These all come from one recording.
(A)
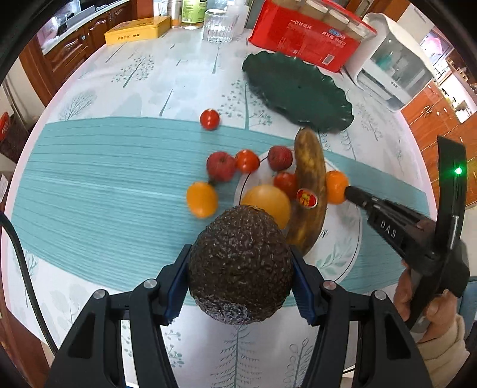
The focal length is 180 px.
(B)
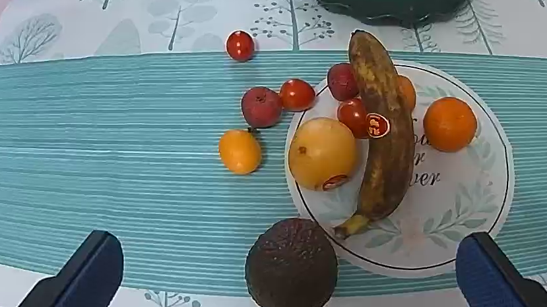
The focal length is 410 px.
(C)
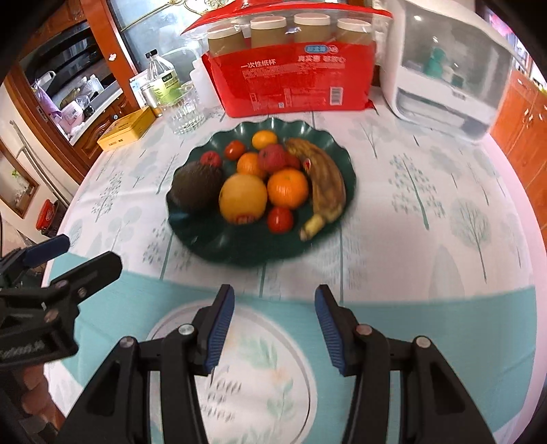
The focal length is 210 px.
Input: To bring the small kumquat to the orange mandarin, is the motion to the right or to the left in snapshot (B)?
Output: Right.
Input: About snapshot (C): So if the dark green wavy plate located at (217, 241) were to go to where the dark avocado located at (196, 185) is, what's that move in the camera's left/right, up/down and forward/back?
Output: Left by 21 mm, up by 61 mm and back by 15 mm.
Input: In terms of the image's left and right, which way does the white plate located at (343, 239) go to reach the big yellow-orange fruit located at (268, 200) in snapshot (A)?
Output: Left.
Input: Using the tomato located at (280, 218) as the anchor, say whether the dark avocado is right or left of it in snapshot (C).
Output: Left.
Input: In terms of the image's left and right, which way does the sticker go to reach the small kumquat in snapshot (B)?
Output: Left.
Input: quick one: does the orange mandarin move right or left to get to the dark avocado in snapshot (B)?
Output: Left.
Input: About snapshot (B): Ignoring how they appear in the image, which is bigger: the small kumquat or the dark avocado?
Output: The dark avocado.
